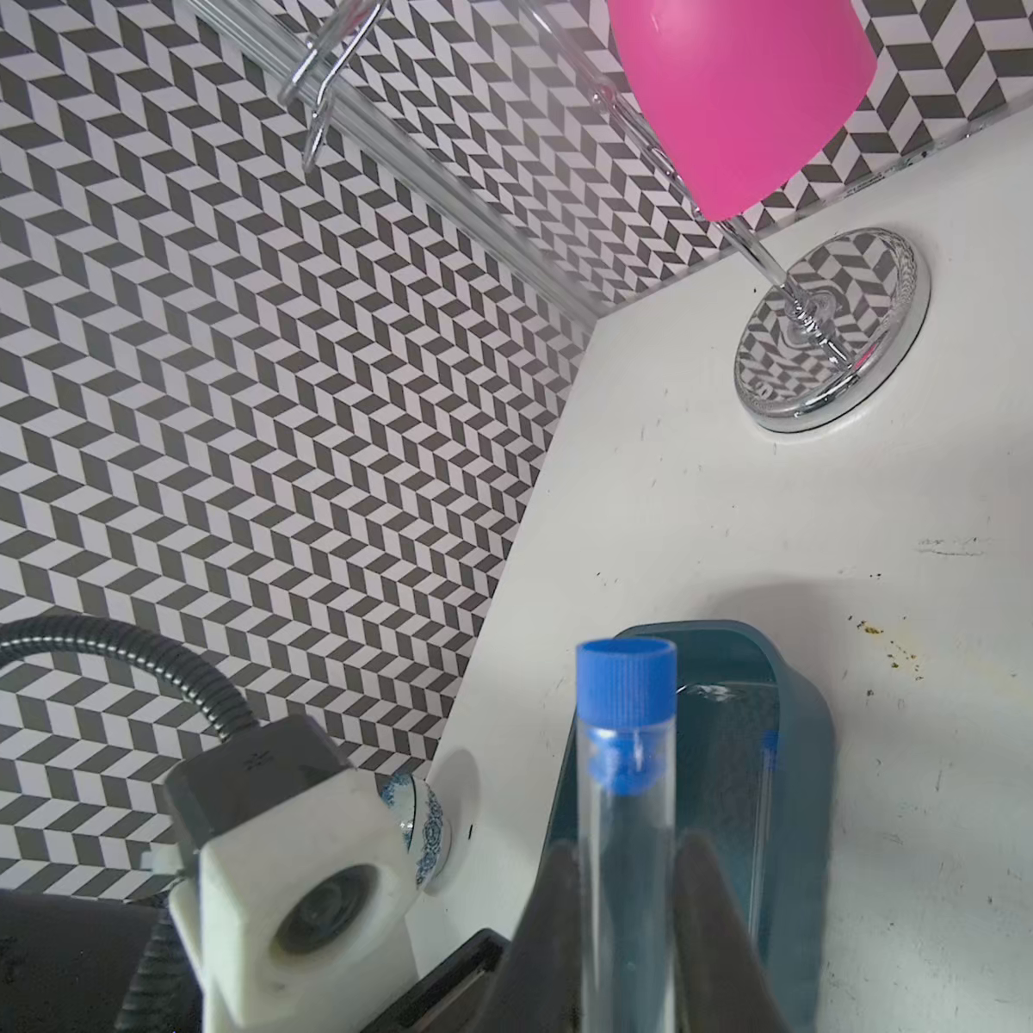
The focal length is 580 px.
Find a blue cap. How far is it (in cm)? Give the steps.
Location: (624, 669)
Edges: (577, 685), (676, 682)
Size in the image = sqrt((676 - 577)^2 + (685 - 682)^2) = 99 px
Physical size: about 1.4 cm
Depth = focal length * physical size / size in the image = 580 * 1.4 / 99 = 8.2 cm
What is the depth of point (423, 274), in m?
0.67
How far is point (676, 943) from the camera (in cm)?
7.7
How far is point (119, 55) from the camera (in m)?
0.51
